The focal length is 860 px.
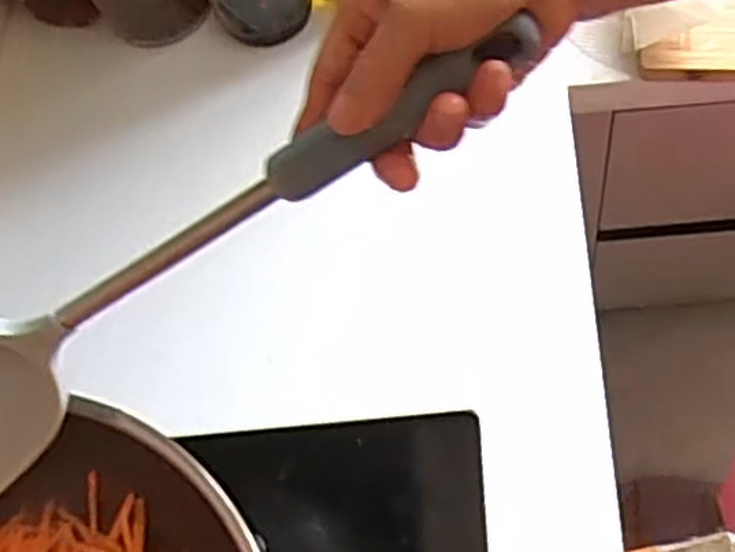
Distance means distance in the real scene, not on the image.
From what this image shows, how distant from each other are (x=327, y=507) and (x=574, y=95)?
0.403 m

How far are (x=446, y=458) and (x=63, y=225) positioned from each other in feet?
1.216

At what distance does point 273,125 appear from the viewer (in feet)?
2.460

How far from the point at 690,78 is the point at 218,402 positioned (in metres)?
0.440

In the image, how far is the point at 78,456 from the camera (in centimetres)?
52.2

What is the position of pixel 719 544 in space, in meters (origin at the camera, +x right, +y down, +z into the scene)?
(0.157, 0.118, 0.385)

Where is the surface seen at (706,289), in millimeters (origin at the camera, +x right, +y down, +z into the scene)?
(523, 22, 1282)

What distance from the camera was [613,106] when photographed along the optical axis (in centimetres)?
69.9

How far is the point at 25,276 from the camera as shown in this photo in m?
0.750

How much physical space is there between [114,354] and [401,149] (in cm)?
34.8

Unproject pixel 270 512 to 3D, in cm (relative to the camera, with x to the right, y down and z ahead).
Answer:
(-7.4, 19.0, 77.5)

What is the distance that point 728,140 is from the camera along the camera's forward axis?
776 millimetres

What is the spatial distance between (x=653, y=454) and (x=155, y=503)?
1102 millimetres

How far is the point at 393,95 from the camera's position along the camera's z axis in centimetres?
33.4

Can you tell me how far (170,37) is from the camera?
78.7cm

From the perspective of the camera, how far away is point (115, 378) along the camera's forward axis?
641mm

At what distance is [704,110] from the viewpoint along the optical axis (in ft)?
2.339
